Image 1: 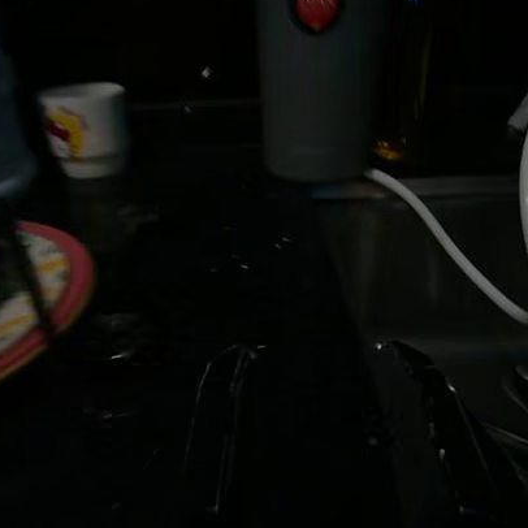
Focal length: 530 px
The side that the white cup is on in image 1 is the left.
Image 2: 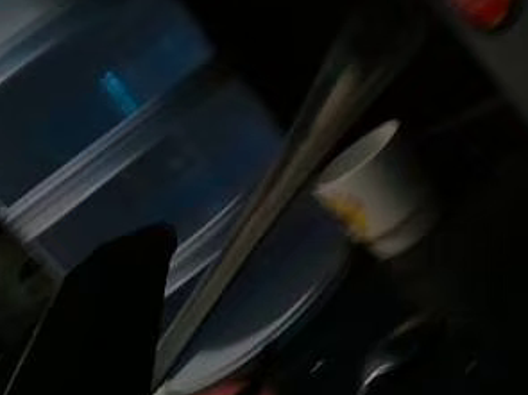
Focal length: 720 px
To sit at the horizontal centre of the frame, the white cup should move left.
